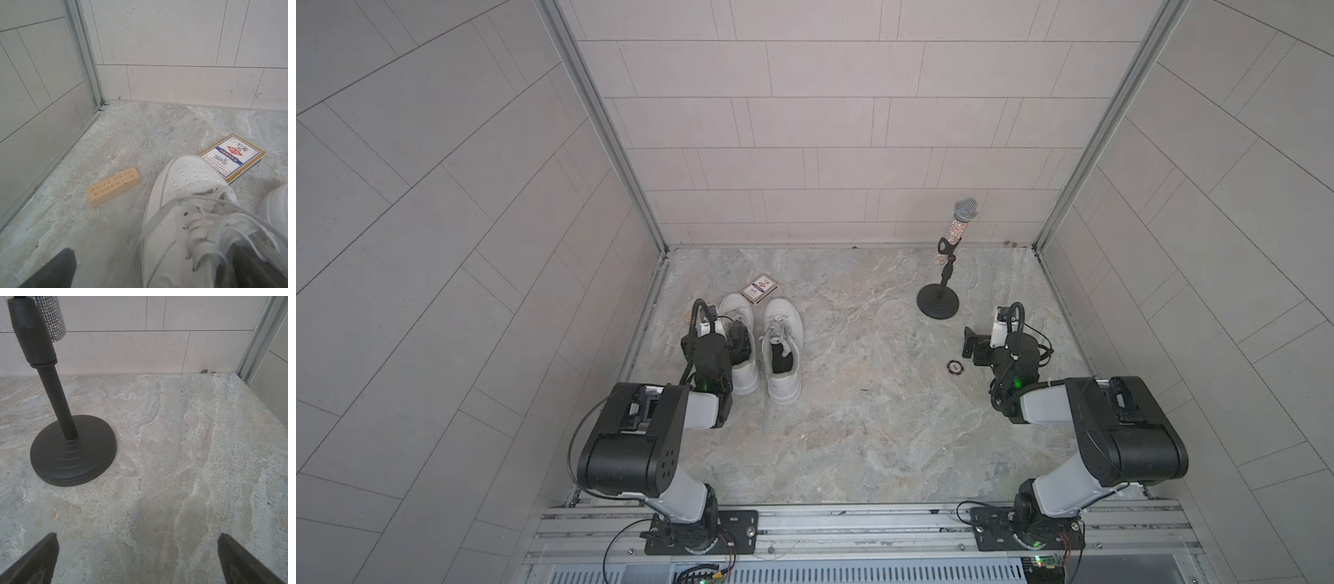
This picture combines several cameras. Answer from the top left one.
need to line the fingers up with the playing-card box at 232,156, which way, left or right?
right

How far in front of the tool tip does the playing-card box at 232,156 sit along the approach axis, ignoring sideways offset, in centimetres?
16.5 centimetres

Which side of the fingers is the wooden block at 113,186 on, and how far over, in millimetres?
left 58 millimetres

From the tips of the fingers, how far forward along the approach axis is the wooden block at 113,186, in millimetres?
126 millimetres

